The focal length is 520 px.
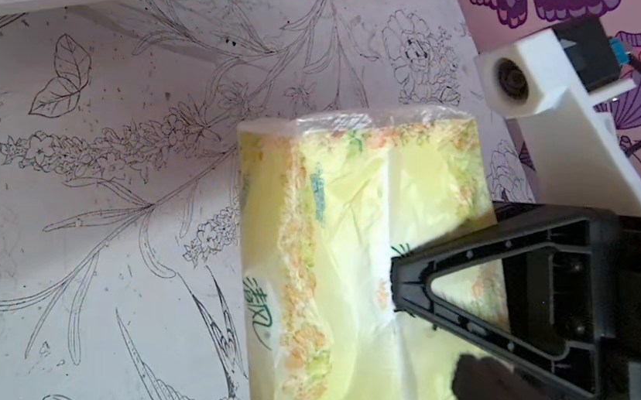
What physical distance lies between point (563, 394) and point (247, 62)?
12.71 inches

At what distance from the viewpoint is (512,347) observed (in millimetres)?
246

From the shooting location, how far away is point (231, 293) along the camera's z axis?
421mm

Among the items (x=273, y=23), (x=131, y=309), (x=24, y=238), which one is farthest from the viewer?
(x=273, y=23)

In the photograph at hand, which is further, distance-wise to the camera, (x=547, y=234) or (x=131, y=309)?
(x=131, y=309)

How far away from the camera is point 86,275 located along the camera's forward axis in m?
0.344

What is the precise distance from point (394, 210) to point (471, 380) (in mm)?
128

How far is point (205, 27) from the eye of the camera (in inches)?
17.08

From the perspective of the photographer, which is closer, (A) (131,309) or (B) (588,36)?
(B) (588,36)

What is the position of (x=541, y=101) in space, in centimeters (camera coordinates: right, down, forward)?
(9.1, -4.1, 24.1)

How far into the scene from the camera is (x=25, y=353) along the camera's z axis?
31.4 centimetres

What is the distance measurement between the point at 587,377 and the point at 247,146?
15.7cm

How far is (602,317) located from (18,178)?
0.317 m

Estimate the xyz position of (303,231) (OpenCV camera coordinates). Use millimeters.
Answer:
(-8, 10, 204)

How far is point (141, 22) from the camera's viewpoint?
0.391m

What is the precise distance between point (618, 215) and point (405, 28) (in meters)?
0.415

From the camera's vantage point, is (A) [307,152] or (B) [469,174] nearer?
(A) [307,152]

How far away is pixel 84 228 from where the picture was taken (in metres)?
0.345

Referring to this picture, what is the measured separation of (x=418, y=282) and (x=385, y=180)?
1.67 inches

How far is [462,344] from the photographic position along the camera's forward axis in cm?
25.5

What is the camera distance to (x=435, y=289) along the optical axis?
0.804 feet

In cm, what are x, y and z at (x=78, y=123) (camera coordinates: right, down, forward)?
(-17.5, -5.0, 34.8)

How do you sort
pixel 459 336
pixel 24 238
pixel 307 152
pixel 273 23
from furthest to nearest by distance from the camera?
pixel 273 23, pixel 24 238, pixel 459 336, pixel 307 152
